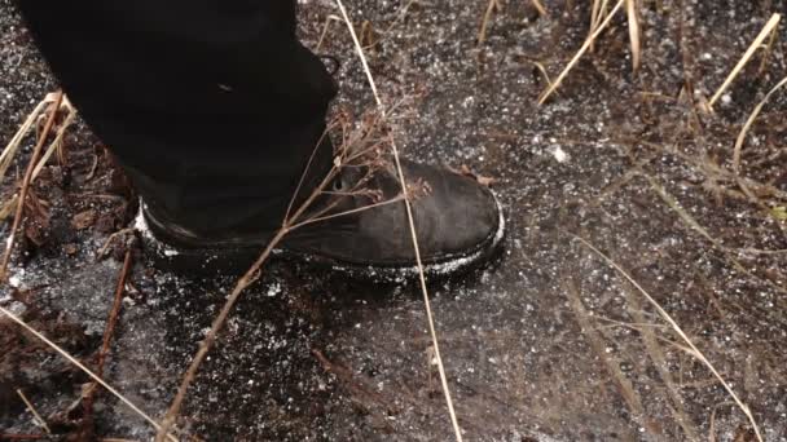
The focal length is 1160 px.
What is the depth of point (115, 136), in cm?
78.1
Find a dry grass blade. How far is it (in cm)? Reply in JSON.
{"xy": [746, 57], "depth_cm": 104.5}
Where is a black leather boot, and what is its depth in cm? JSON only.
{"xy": [357, 228], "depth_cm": 94.0}
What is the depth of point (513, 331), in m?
0.959
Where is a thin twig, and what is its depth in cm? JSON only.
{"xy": [106, 337], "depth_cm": 93.6}
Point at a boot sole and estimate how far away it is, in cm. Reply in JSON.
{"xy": [311, 261], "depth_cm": 95.6}
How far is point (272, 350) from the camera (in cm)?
93.7
